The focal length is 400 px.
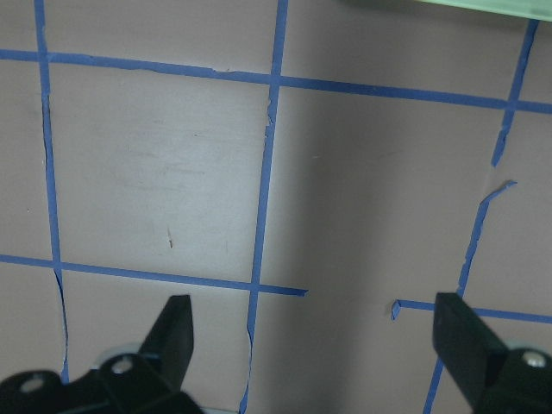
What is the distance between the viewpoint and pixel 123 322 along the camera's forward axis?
50.0 centimetres

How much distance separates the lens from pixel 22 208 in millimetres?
459

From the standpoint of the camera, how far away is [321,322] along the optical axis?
19.24 inches

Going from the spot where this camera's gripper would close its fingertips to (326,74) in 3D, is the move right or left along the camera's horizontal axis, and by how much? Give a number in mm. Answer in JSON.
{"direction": "right", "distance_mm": 32}

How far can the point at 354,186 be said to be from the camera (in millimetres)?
436

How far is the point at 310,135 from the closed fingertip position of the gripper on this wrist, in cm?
28.5

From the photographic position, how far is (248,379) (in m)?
0.52

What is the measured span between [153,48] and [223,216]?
186 mm

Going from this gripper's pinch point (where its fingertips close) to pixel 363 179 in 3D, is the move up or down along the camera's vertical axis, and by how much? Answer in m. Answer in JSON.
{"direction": "up", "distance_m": 0.066}

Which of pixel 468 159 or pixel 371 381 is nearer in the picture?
pixel 468 159

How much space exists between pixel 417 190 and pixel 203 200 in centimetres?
23.3

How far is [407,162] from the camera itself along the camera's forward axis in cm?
42.5

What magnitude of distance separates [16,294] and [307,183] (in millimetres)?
383

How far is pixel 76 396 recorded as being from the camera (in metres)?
0.10

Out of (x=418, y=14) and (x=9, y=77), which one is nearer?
(x=418, y=14)

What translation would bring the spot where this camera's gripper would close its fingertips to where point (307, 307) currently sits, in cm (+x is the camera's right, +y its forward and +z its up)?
(1.8, 32.4, -8.3)

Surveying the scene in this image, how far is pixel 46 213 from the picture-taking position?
45.9 cm

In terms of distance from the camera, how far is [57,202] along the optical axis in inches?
17.89

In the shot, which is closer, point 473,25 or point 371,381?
point 473,25

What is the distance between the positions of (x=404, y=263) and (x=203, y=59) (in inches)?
12.16

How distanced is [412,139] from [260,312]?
26.5cm

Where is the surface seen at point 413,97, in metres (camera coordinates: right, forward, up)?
(0.131, 0.405, 0.109)

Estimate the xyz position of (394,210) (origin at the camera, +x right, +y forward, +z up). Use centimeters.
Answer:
(12.2, 44.2, -0.5)

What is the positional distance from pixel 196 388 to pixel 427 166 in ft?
1.31

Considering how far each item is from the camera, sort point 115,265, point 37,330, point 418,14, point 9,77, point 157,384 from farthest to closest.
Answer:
point 37,330
point 115,265
point 9,77
point 418,14
point 157,384

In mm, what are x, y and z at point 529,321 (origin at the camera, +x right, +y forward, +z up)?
(291, 476, -137)

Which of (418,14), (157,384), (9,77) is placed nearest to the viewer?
(157,384)
